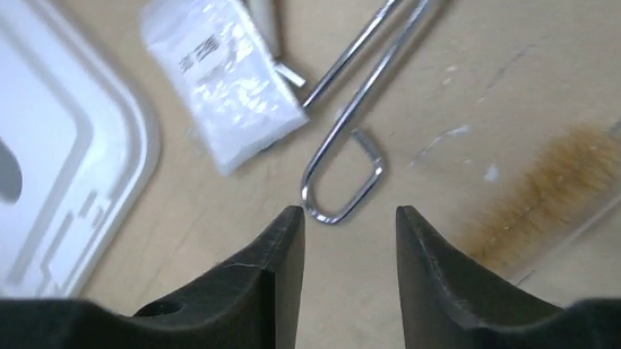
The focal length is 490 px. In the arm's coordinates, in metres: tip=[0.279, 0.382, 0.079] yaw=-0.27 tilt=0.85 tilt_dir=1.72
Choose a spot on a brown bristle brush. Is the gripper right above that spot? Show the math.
Brown bristle brush: pixel (577, 171)
Going straight down, the gripper lands at: (417, 180)
Offset right in the picture ≈ 0.062 m
Offset up in the picture ≈ 0.009 m
Picture right, in the arm's axes = (cos(yaw), sin(yaw)) = (cos(-0.27), sin(-0.27)) = (0.964, -0.267)
Picture up, in the arm's axes = (-sin(yaw), cos(yaw)) = (0.267, 0.964)
Move = offset right · picture right + offset up · picture up = 0.062 · (0.964, -0.267) + 0.009 · (0.267, 0.964) = (0.062, -0.008) m
Target = tip + move = (0.279, 0.382) + (0.062, -0.008) = (0.341, 0.374) m
Length of the move = √(0.062² + (-0.008)²) = 0.063 m
Lined up (within 0.02 m)? 0.063 ≥ 0.02, so no
